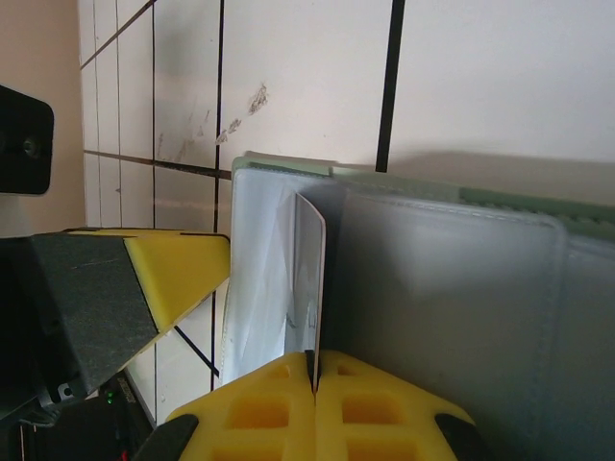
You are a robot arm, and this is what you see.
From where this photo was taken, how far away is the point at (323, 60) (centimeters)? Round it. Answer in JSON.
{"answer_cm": 11}

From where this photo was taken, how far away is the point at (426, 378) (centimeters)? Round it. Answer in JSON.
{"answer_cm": 9}

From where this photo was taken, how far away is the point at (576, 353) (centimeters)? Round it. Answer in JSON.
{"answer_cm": 6}

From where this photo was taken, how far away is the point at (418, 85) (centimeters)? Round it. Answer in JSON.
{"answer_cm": 9}

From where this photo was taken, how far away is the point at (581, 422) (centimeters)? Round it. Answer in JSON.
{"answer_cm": 6}

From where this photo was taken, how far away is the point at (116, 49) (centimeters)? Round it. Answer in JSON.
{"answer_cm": 32}

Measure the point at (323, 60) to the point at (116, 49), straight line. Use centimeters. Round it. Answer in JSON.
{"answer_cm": 28}

